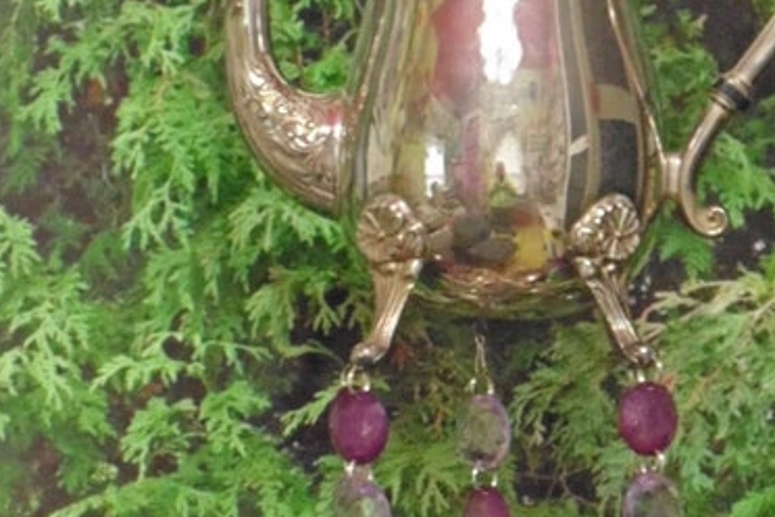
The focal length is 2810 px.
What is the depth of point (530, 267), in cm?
88.6
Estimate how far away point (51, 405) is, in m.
1.100
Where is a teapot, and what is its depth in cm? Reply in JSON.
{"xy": [509, 30], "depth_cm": 89.8}
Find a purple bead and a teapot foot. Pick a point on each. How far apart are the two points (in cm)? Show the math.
Purple bead: pixel (651, 513), depth: about 91.0 cm
Teapot foot: pixel (609, 269), depth: about 89.4 cm
Difference in the image plane: about 8.1 cm
Depth difference = 91.0 - 89.4 = 1.6 cm
Total distance = sqrt(difference in the image plane^2 + depth difference^2) = sqrt(8.1^2 + 1.6^2) = 8.3 cm
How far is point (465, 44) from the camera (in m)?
0.896
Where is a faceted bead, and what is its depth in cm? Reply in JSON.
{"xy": [361, 513], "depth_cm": 90.3}
